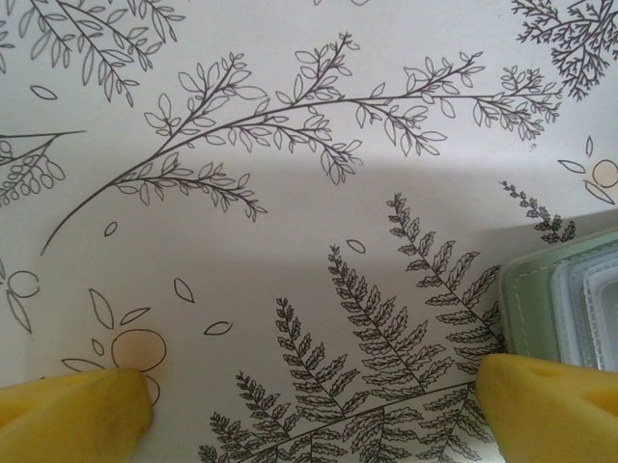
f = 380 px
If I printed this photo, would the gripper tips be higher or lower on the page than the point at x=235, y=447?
In the photo, the gripper tips appear higher than the point at x=235, y=447.
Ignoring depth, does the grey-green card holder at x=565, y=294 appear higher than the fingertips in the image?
Yes.
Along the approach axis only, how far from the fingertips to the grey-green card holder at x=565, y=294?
Looking down the gripper's axis, the fingertips are behind the grey-green card holder at x=565, y=294 by 5 millimeters.
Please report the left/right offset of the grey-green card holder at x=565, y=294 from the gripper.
Relative to the jaws, the side-to-side position of the grey-green card holder at x=565, y=294 is 59 millimeters to the right.
